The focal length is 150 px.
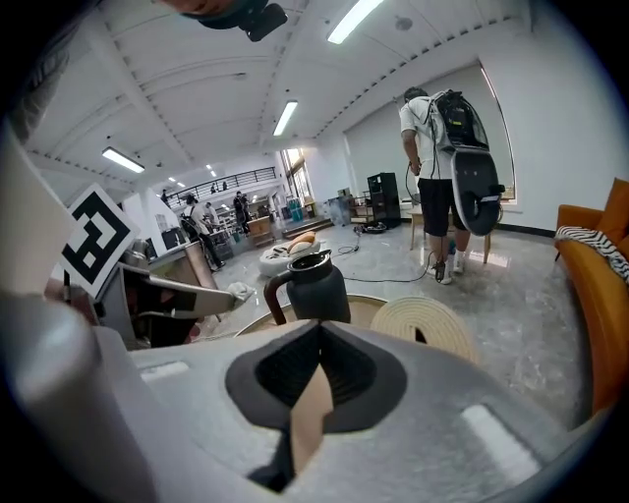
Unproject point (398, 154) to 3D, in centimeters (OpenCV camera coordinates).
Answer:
(171.7, -198.1, 265.6)

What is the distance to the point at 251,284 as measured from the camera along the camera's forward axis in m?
1.954

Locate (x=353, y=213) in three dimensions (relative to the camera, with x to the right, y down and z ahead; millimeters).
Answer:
(1007, -963, 4135)

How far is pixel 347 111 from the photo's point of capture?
2.907 meters

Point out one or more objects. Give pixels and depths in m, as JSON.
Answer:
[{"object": "teapot", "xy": [306, 288], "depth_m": 0.291}]

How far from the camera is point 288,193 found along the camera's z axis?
20.610ft

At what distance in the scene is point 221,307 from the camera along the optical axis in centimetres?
14.2

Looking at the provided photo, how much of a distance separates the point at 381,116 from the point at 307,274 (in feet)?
13.074

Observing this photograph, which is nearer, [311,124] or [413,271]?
[413,271]

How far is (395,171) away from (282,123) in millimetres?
2608

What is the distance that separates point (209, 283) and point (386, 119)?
14.202ft

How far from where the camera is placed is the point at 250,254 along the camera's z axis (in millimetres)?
3643

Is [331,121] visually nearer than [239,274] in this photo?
No

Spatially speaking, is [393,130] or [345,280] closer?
[345,280]

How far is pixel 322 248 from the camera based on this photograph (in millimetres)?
2667

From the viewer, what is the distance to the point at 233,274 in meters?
2.511

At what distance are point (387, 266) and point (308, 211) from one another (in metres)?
4.936

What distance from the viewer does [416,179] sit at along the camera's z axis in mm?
2559
